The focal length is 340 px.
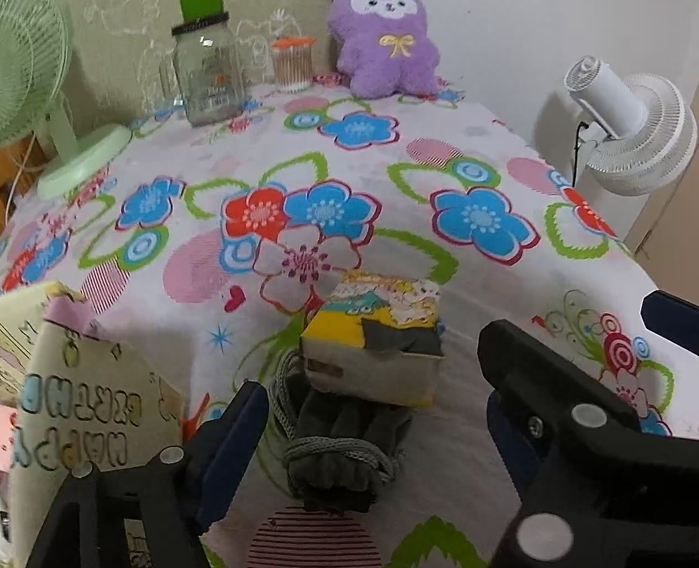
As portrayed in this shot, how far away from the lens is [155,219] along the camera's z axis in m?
0.256

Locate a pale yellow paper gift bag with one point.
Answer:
(71, 408)

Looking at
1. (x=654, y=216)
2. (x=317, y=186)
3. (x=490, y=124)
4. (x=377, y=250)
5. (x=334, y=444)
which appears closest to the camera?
(x=334, y=444)

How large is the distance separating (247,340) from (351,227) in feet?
0.336

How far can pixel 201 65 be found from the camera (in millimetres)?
312

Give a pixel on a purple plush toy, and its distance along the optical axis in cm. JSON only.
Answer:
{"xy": [385, 35], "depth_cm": 34.2}

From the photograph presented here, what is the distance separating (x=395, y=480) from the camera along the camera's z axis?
0.130 m

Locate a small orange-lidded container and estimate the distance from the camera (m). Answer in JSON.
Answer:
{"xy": [293, 63], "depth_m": 0.388}

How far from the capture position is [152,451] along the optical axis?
0.360 feet

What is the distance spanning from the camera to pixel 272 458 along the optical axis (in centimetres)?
13.9

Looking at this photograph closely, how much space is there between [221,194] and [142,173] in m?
0.138

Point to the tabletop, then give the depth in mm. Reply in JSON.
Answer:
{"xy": [427, 168], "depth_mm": 276}

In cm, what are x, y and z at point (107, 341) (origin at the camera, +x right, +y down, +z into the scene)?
(-8.7, 1.9, 9.9)

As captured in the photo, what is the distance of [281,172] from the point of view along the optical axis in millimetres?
281

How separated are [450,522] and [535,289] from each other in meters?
0.144

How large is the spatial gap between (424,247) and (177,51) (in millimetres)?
363

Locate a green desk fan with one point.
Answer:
[5, 68]

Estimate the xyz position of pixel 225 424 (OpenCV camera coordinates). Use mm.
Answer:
(-35, 39, 86)

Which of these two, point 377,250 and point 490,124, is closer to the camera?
point 377,250

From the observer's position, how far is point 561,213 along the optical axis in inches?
9.34

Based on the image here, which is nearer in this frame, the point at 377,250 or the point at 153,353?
the point at 153,353

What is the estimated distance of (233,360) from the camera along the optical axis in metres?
0.172

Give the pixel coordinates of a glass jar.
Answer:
[207,73]
